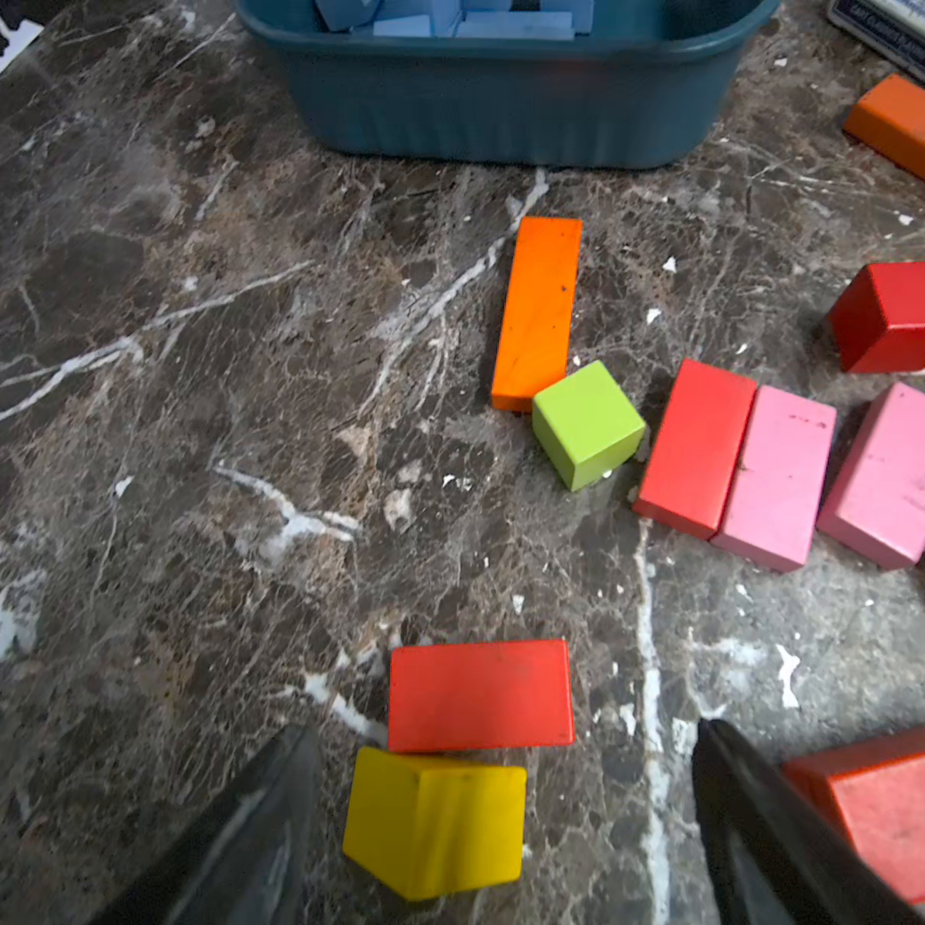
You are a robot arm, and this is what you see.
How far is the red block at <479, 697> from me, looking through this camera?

168 millimetres

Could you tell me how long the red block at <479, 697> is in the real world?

59 millimetres

